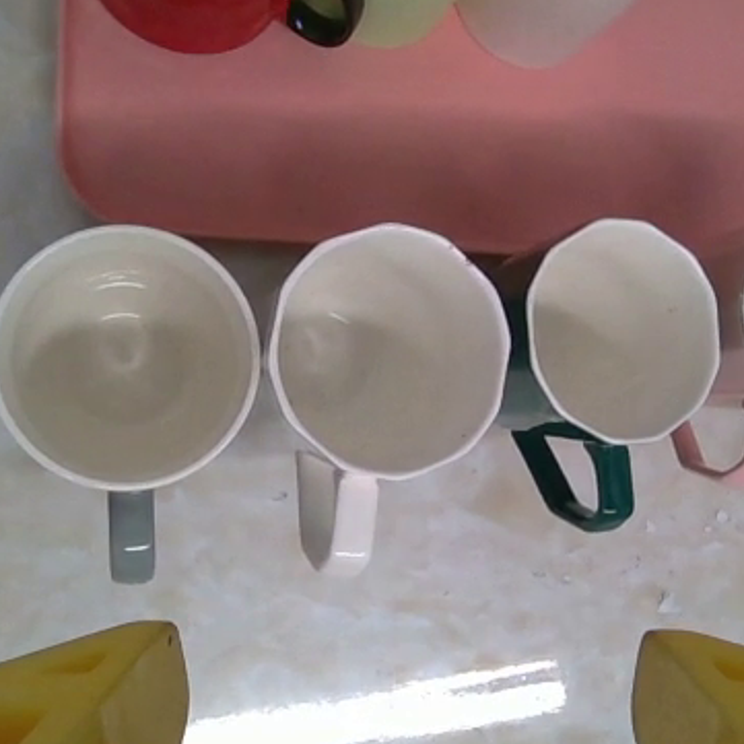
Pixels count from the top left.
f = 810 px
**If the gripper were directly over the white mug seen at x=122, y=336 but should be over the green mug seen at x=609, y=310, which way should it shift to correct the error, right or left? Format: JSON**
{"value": "right"}

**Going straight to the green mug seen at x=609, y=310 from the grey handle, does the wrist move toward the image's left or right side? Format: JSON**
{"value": "right"}

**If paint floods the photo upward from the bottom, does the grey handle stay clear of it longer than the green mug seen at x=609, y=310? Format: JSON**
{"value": "no"}

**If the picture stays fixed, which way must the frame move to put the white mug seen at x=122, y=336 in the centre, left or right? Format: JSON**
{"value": "left"}

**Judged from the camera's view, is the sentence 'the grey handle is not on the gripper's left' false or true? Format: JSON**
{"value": "false"}

